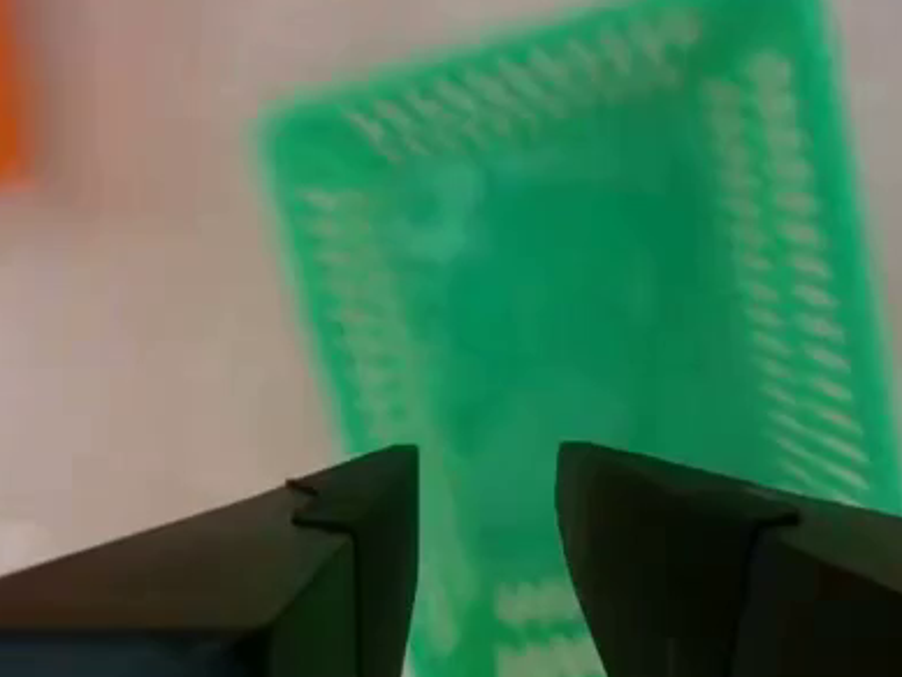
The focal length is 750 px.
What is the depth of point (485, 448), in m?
0.195
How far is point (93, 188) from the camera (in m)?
0.202
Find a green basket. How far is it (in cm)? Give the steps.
Location: (569, 202)
Edges: (345, 440), (868, 280)
Size in the image = √((868 − 345)² + (440 − 280)²) = 547 px
Physical size ≈ 13.3 cm
Distance = focal length × physical size ÷ size in the image = 750 × 13.3 ÷ 547 = 18.2 cm
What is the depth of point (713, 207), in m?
0.177
